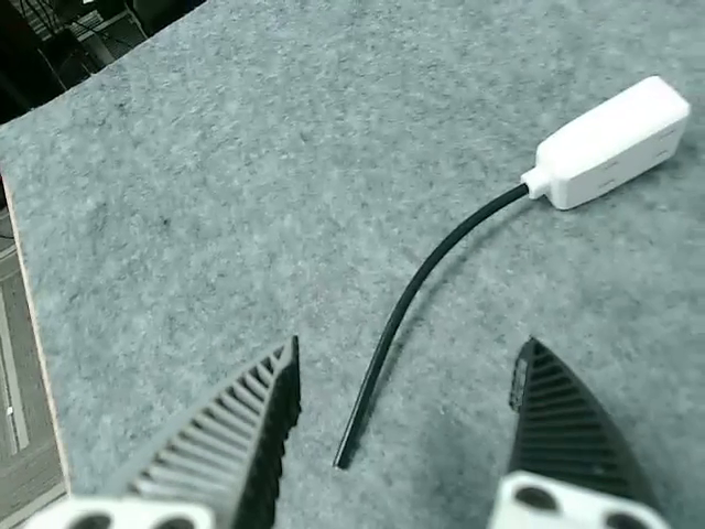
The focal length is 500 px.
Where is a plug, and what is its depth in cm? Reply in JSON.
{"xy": [628, 135], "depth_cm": 17.7}
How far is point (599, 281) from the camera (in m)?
0.183
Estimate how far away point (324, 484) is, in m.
0.168
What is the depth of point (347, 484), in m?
0.167
